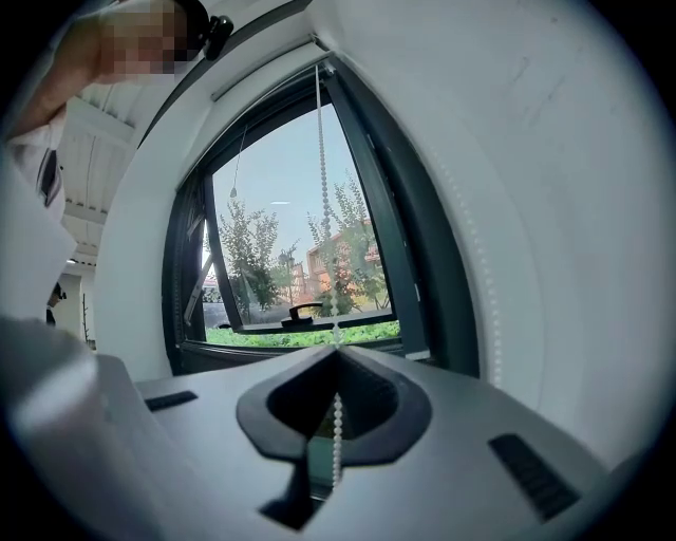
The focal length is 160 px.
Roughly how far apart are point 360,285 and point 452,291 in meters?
0.304

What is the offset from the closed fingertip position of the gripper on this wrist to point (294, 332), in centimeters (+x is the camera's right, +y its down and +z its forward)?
(-14.6, 17.0, 40.4)

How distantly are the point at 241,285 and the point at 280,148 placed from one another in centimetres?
54.5

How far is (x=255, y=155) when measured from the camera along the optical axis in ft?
1.685

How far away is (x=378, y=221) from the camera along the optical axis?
21.7cm

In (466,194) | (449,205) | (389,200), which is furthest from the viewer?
(389,200)

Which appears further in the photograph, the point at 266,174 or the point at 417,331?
the point at 266,174

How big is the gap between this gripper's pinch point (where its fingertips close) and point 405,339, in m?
0.125

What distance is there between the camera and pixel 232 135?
1.422ft

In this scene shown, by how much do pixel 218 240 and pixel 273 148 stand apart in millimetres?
439

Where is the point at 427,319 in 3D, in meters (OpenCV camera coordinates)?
(0.112, 0.067, 0.183)

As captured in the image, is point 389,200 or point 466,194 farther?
point 389,200

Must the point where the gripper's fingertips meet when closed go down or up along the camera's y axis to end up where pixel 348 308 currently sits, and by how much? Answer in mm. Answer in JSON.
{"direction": "down", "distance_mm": 68}

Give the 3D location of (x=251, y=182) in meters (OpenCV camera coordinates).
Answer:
(-0.333, -0.325, 0.525)

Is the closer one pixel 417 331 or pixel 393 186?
pixel 417 331

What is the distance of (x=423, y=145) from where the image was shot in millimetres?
152

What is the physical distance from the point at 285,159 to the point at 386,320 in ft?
2.020

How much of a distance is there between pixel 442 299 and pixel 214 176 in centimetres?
94.7

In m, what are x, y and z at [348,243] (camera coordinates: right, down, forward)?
(0.026, -0.066, 0.442)

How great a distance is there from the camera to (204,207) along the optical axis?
0.561 metres

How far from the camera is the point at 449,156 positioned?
0.112 m

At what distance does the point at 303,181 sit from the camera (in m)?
0.466

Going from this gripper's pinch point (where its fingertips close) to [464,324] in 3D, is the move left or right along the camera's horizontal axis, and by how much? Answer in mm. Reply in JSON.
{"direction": "right", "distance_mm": 137}

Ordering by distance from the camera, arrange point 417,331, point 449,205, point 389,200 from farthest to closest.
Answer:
1. point 389,200
2. point 417,331
3. point 449,205

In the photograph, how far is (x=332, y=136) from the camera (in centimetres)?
42.5

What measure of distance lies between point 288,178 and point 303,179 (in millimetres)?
59

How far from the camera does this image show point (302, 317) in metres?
0.505
